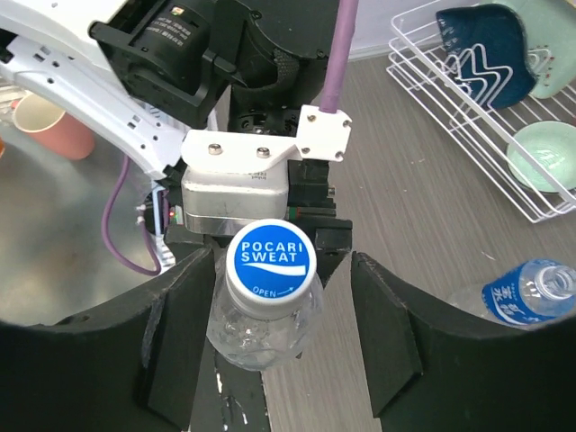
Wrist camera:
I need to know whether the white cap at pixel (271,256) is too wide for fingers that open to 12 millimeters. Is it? Yes.
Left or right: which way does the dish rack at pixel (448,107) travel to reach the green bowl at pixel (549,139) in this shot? Right.
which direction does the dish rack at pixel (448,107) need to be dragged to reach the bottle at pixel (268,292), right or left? Left.
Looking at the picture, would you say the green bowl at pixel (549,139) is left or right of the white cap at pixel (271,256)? Right.
